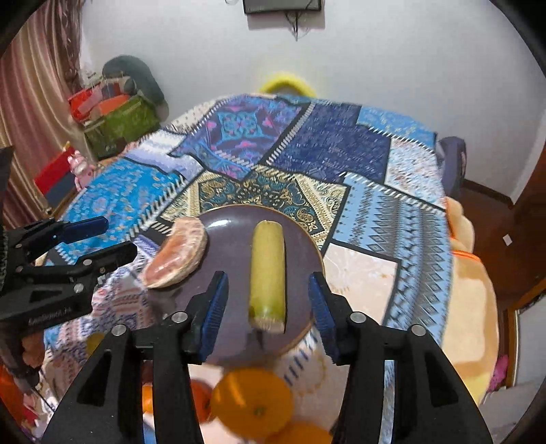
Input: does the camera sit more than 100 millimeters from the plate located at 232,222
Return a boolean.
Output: true
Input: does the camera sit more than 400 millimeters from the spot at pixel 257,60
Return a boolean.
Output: true
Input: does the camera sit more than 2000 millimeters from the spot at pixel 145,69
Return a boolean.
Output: false
